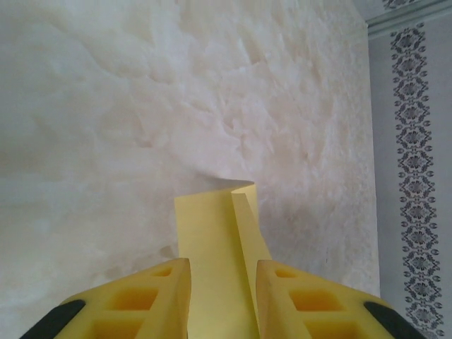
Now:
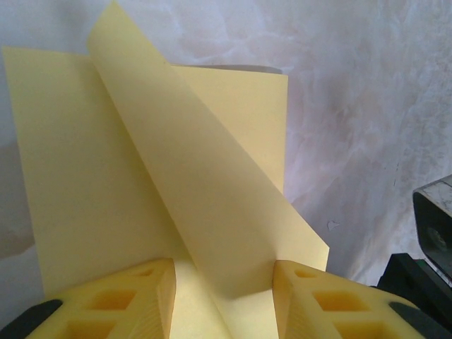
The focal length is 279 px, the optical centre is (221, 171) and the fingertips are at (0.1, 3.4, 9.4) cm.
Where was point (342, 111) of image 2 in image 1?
[290, 217]
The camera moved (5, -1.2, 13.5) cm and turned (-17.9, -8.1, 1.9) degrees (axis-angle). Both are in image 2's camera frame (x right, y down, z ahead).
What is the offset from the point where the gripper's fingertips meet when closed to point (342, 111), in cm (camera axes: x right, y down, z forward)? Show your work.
In image 1: (290, 217)
Lens distortion: small, but the parallax is too slight for a reliable depth
Estimated depth ~ 16.2 cm
Right of the camera = (x - centre x) * depth / focal length = (342 - 221) * 16.2 / 279 = 7.0 cm
Down from the camera = (y - centre y) * depth / focal length = (111 - 171) * 16.2 / 279 = -3.5 cm
Offset = (right, down, depth) - fingertips = (7.0, -3.5, 16.2) - (0.1, 3.4, 9.4) = (6.9, -6.9, 6.8) cm
Between the fingers? no
